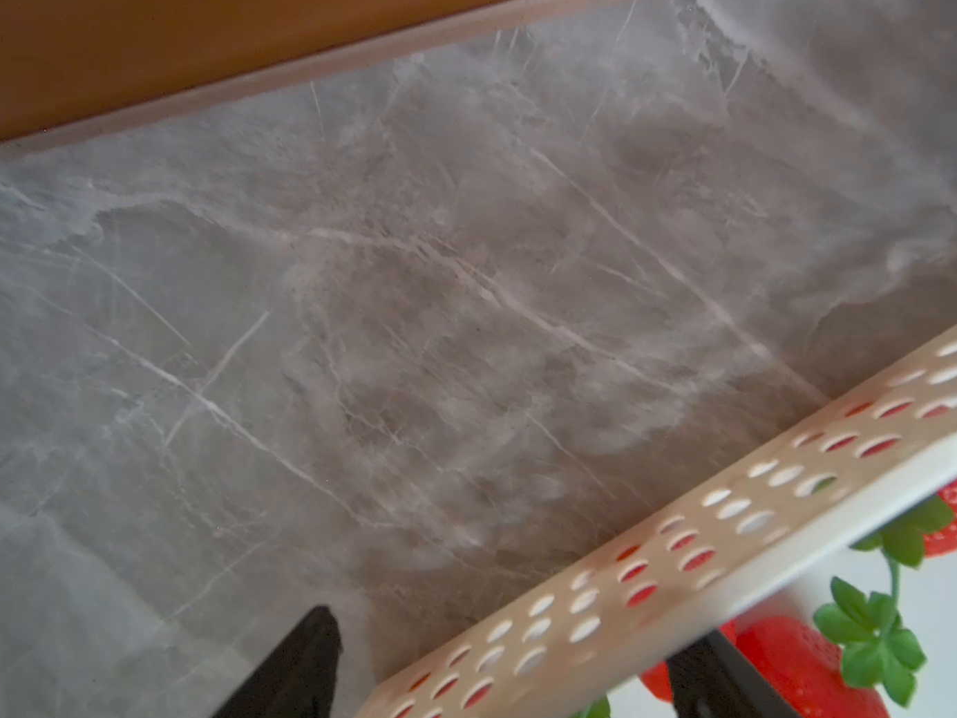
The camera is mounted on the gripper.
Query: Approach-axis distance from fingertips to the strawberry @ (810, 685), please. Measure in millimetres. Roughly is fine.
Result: 14 millimetres
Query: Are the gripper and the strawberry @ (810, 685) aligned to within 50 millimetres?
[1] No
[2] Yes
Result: 1
